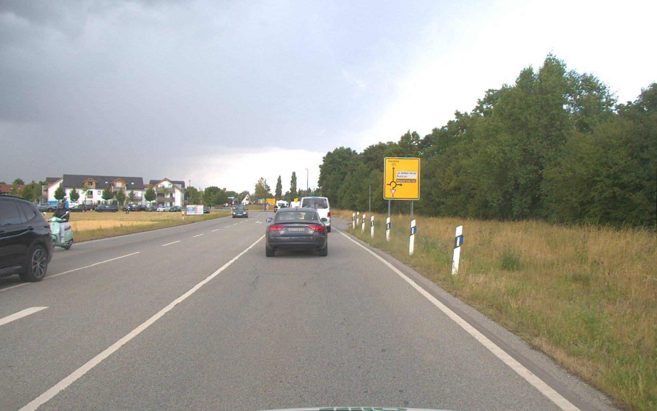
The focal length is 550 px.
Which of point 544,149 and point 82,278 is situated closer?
point 82,278

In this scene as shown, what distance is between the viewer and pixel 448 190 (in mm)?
49068

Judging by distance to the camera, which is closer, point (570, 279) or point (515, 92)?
point (570, 279)

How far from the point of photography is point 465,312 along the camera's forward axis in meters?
7.85

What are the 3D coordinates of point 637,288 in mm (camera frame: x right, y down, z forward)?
(5528, 1496, 10056)

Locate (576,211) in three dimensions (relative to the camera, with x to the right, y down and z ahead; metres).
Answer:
(11.88, 0.43, 27.06)

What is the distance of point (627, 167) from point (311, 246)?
14810 mm

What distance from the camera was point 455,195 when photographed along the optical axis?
48.1 metres

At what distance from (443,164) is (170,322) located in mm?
45517

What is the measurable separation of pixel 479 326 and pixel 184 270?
812 cm

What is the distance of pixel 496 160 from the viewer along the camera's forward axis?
3375 centimetres

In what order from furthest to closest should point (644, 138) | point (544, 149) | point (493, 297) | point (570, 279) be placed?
point (544, 149), point (644, 138), point (570, 279), point (493, 297)

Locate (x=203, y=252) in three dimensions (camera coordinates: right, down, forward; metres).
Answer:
(-4.27, 1.57, 18.07)

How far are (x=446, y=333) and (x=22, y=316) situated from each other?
5.72m

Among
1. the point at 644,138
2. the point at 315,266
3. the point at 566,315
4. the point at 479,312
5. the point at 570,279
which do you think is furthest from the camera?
the point at 644,138

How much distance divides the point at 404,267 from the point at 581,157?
16915 millimetres

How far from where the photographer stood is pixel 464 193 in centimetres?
4420

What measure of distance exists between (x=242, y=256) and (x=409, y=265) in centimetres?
518

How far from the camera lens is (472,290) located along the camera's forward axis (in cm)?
948

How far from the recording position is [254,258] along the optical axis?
1565 centimetres

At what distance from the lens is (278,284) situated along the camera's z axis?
10.5 metres

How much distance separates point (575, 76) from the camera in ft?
116

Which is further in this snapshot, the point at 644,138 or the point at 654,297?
the point at 644,138
